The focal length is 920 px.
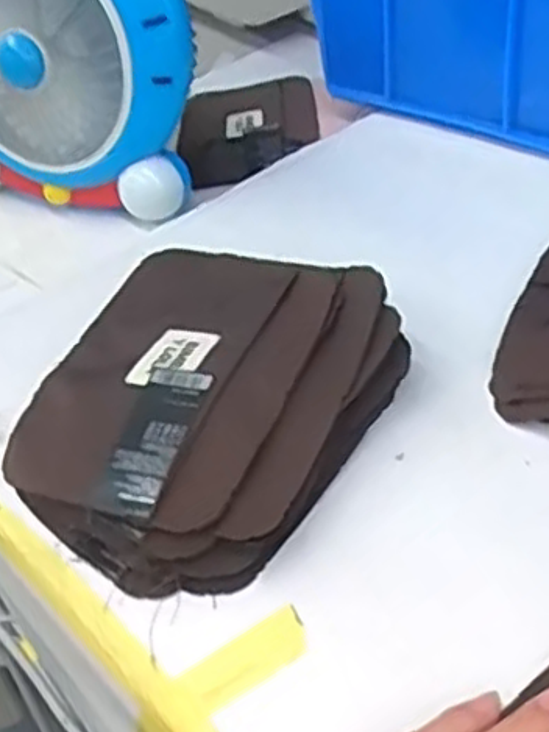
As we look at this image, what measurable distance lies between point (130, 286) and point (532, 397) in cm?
24.5

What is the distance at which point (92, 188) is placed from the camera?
29.71 inches

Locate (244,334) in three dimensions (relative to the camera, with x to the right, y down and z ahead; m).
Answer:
(-0.017, -0.018, 0.519)

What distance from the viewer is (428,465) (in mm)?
491

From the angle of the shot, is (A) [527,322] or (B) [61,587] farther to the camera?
(A) [527,322]

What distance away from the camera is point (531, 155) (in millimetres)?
718

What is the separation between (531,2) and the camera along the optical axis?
0.67 metres

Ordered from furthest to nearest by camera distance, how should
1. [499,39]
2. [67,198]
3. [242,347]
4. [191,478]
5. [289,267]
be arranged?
[67,198], [499,39], [289,267], [242,347], [191,478]

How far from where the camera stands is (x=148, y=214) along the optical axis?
754mm

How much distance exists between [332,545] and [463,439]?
3.88 inches

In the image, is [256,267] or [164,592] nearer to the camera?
[164,592]

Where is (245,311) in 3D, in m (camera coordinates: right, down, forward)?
(-0.017, -0.032, 0.535)

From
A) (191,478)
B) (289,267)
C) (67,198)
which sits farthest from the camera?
(67,198)

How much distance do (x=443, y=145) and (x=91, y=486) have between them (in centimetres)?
44.1

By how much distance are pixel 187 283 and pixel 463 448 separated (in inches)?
7.53

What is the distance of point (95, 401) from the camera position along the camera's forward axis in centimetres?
49.3

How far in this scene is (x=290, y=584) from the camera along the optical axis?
44.6cm

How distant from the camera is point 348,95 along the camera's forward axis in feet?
2.75

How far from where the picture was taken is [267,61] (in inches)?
39.83

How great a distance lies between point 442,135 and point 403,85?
0.227 feet

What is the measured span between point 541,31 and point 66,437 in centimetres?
47.4

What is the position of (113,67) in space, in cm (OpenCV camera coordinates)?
(-12.2, -22.5, 67.8)

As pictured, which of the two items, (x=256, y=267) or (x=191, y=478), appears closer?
(x=191, y=478)
